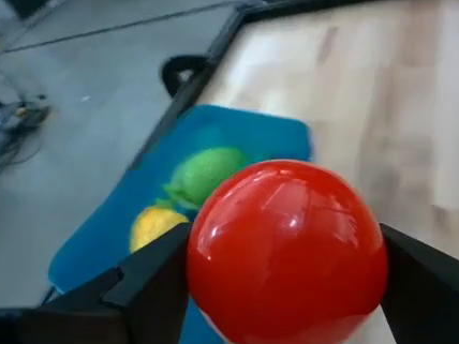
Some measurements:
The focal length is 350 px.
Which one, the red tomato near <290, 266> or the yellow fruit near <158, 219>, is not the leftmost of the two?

the red tomato

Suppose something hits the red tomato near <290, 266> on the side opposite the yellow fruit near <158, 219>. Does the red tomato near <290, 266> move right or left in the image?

left

